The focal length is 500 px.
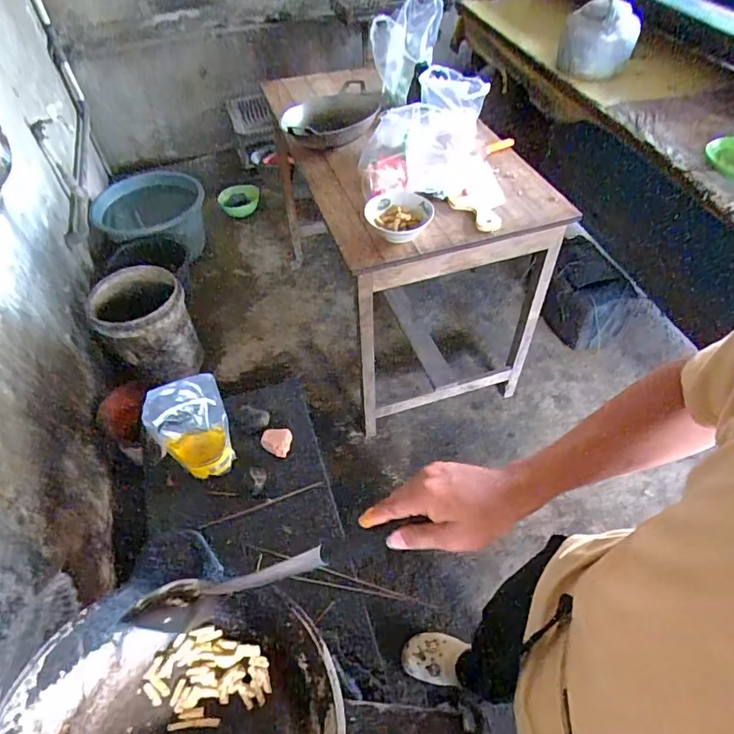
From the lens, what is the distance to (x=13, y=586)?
0.99m

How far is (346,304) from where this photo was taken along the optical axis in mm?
2327

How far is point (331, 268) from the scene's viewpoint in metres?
2.41

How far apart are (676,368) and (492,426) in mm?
1378

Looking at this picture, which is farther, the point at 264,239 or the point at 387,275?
the point at 264,239

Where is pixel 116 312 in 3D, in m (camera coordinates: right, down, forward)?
(-0.922, -0.199, 1.851)

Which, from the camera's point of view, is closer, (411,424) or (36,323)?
(36,323)

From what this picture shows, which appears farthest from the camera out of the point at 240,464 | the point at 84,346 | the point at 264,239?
the point at 264,239

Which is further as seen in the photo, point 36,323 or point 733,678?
point 36,323

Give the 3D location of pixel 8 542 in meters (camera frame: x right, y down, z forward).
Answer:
(-0.733, 0.359, 1.027)

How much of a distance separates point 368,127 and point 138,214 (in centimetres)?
141.4

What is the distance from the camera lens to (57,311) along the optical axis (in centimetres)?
161.1

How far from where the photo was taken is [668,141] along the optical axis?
4.843 ft

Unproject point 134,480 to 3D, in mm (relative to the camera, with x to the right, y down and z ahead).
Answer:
(-764, 374, 1650)

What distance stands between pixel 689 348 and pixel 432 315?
102.7 cm

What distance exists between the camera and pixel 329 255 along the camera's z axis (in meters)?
2.41

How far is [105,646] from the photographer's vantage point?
2.336 feet

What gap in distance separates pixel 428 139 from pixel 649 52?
1.14 metres

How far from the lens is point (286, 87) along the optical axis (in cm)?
183.0

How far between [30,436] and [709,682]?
55.60 inches

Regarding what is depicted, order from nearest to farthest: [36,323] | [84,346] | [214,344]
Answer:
[36,323]
[84,346]
[214,344]

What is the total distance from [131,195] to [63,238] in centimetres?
53.7

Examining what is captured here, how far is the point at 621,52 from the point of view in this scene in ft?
5.68
